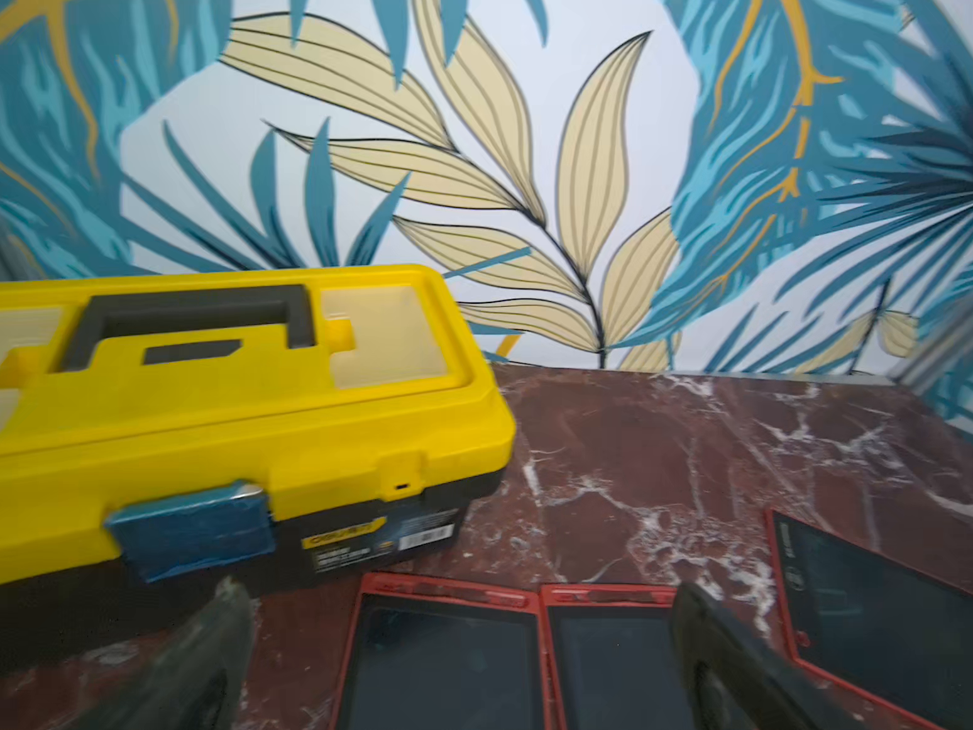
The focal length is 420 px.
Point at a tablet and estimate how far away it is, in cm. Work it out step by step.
Pixel: (442, 674)
Edge pixels: (346, 655), (541, 655)
Size in pixels = 541 - 346 = 195 px
Physical size ≈ 14.1 cm
Depth = focal length · physical size / size in pixels = 420 · 14.1 / 195 = 30.4 cm
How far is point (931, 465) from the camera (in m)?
0.530
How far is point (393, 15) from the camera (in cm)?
33.3
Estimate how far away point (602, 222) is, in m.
0.466
